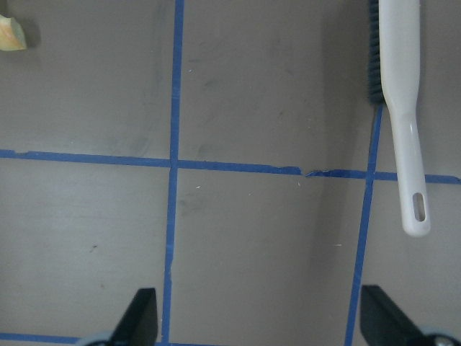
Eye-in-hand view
lateral gap from the jaws to the brush handle seen at column 410, row 171: Right: 6 inches
Image vertical correction to aim the fingers at the brush handle seen at column 410, row 171: Up
the brush handle seen at column 410, row 171 along-axis distance ahead of gripper: 7 inches
